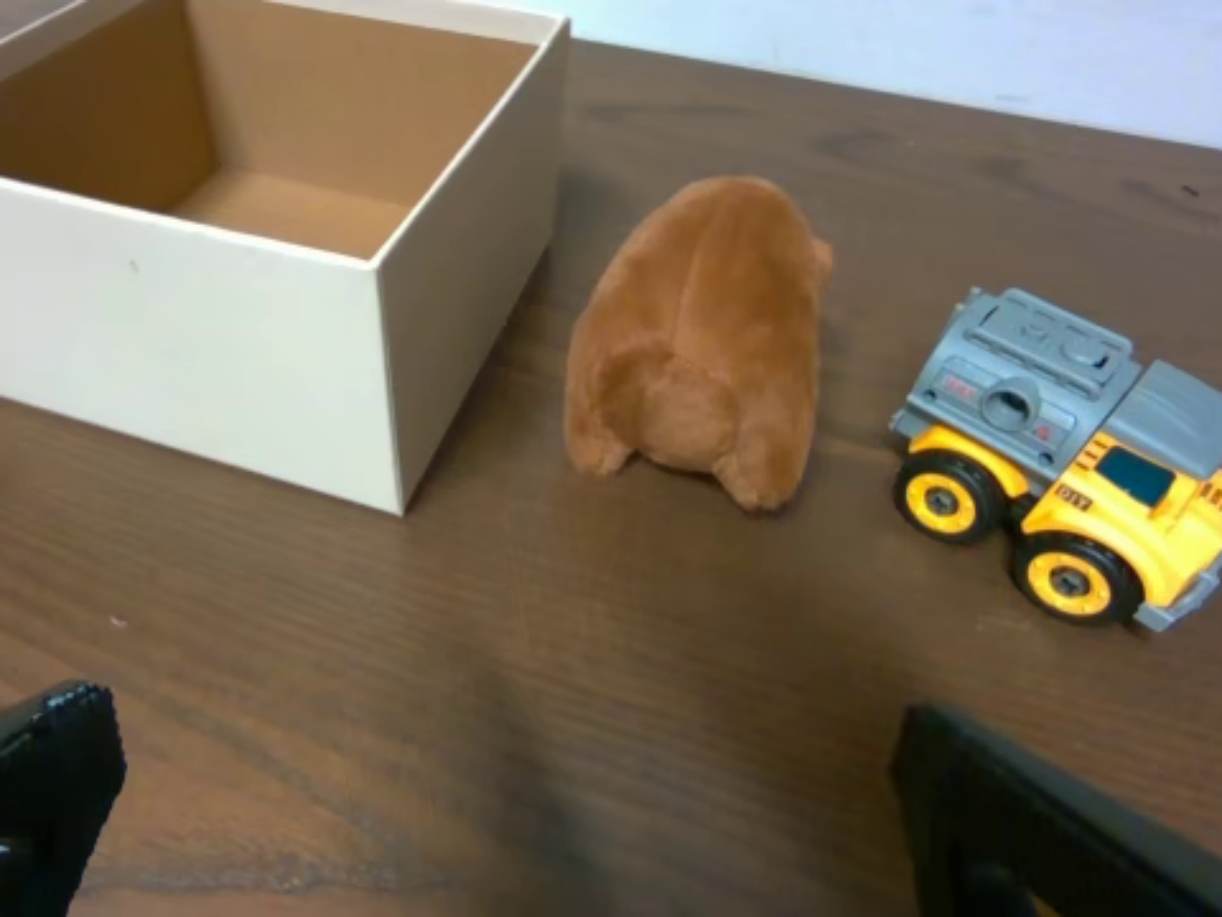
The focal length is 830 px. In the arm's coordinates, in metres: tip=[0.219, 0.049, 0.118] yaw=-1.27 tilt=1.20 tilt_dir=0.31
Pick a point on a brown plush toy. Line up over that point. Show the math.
Brown plush toy: at (691, 393)
Going straight down, the gripper lands: below the picture
Gap right in the picture ≈ 0.058 m
Gap up in the picture ≈ 0.152 m
Picture right, in the arm's axes = (cos(yaw), sin(yaw)) = (cos(-1.27), sin(-1.27)) = (0.296, -0.955)
Picture up, in the arm's axes = (-sin(yaw), cos(yaw)) = (0.955, 0.296)
Move = gap right · picture right + gap up · picture up = 0.058 · (0.296, -0.955) + 0.152 · (0.955, 0.296) = (0.162, -0.010) m
Target = tip + move = (0.219, 0.049) + (0.162, -0.010) = (0.381, 0.039) m
Length of the move = √(0.162² + (-0.010)²) = 0.162 m
Already lined up (within 0.02 m)? 0.162 ≥ 0.02, so no
